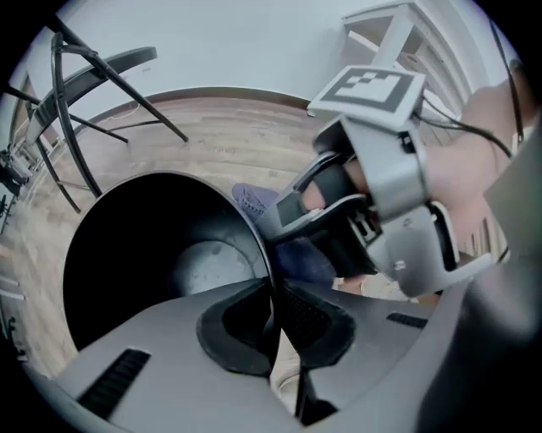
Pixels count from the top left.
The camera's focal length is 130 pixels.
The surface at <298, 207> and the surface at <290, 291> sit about 62 millimeters from each other.
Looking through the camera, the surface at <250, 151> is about 495 millimeters away.
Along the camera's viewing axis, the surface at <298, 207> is 101 millimeters out.
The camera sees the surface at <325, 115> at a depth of 83 millimeters.
